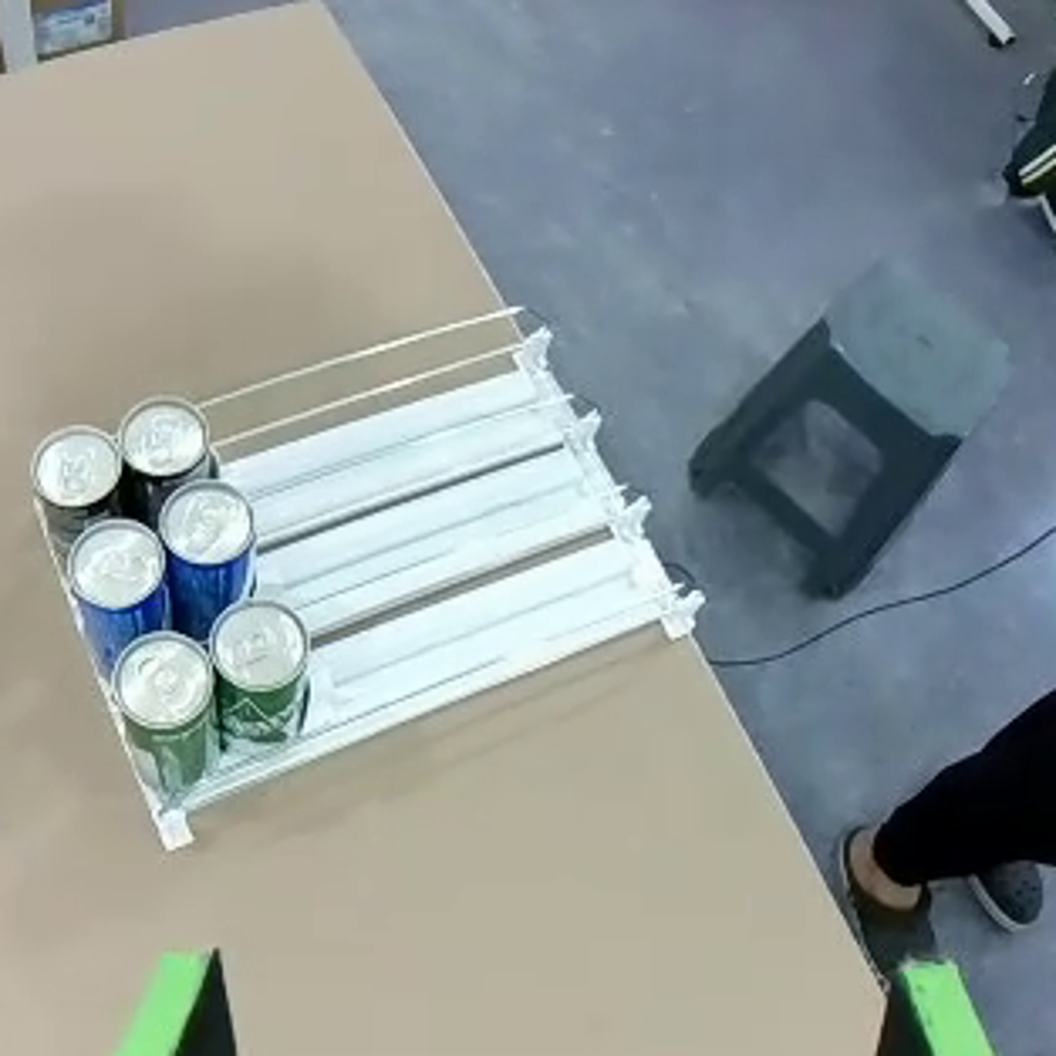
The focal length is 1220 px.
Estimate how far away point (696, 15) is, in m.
2.370
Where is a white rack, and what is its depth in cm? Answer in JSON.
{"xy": [450, 534], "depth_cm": 81.5}
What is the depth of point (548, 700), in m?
0.789
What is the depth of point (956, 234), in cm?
231.8
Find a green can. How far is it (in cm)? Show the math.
Pixel: (167, 673)
Endpoints: (126, 725), (214, 703)
Size in the image = √((214 - 126)² + (725 - 703)²) = 91 px
Physical size ≈ 4.7 cm
Depth = focal length · physical size / size in the image = 1220 · 4.7 / 91 = 63.0 cm
